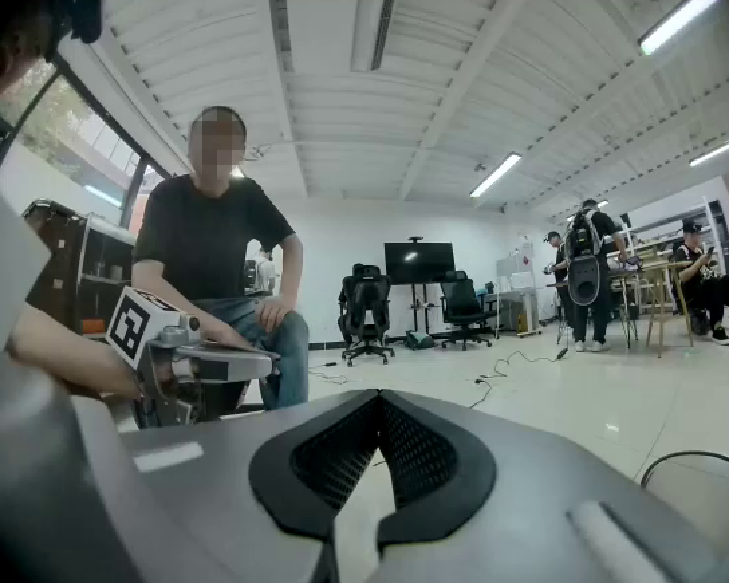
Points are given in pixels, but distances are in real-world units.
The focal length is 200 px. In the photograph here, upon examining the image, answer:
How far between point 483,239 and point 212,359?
476.1 cm

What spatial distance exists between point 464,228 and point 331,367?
12.245 feet

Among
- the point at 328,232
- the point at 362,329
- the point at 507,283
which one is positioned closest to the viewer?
the point at 362,329

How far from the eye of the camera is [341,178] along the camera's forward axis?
11.116 feet

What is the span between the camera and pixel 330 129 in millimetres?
2279

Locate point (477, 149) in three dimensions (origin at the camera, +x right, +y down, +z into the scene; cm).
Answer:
(172.4, -225.3, 250.8)

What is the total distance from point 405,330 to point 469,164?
311.1 centimetres

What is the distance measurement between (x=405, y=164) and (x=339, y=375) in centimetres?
328.7

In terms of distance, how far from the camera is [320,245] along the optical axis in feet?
11.717

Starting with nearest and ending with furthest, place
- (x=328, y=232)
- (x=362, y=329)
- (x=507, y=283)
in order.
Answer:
1. (x=362, y=329)
2. (x=507, y=283)
3. (x=328, y=232)

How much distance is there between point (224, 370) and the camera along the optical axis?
0.182 m

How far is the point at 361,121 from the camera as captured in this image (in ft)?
7.098

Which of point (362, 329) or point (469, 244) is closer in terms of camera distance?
point (362, 329)

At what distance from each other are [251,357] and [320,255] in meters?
3.488

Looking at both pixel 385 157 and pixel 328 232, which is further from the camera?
pixel 328 232

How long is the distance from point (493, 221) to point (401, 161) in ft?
8.669

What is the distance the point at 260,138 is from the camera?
224.1 centimetres

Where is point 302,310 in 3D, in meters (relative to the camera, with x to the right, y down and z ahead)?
(-1.072, 0.318, 3.413)

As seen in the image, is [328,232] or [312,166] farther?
[328,232]

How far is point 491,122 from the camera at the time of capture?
1964mm

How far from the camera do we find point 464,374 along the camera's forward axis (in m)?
1.465

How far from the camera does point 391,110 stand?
1.989m

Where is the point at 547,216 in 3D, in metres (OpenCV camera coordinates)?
(4.914, -2.101, 4.072)
